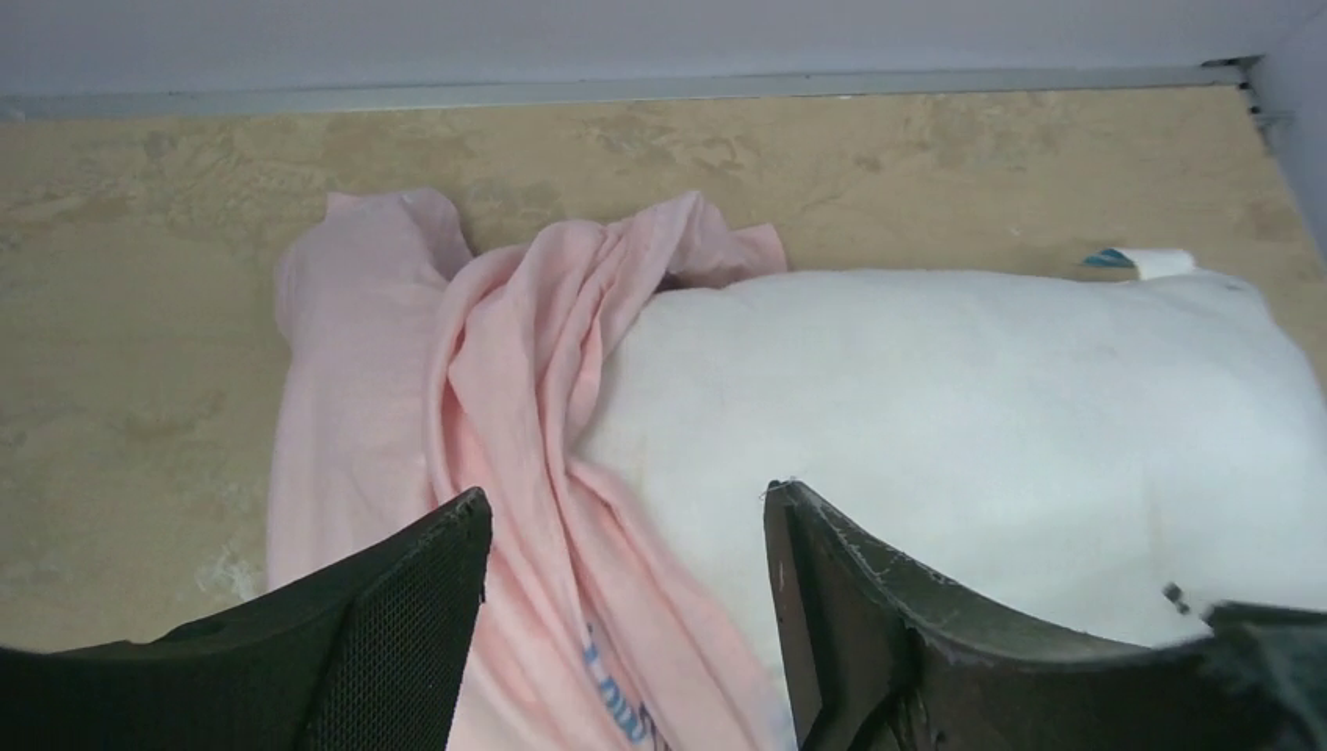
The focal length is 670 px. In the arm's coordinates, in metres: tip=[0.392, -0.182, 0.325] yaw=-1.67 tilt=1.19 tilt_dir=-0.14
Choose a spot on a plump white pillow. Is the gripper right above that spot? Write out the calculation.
Plump white pillow: pixel (1061, 431)
Spot straight below the gripper: (617, 547)
Offset right in the image ~ 0.202 m
Offset up in the image ~ 0.056 m
Image right, in the arm's axes = (cos(yaw), sin(yaw)) = (cos(-1.67), sin(-1.67)) = (-0.099, -0.995)
Image up, in the arm's axes = (-sin(yaw), cos(yaw)) = (0.995, -0.099)
Move = offset right * image right + offset up * image up = 0.202 * (-0.099, -0.995) + 0.056 * (0.995, -0.099) = (0.036, -0.207) m
New position = tip + move = (0.392, -0.182) + (0.036, -0.207) = (0.428, -0.389) m
Distance to move = sqrt(0.036**2 + (-0.207)**2) = 0.210 m
Lined up (within 0.02 m)? 0.210 >= 0.02, so no
